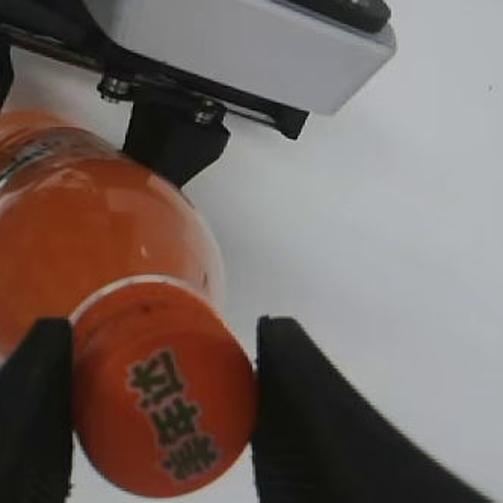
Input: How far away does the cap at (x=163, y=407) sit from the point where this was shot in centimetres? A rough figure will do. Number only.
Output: 11
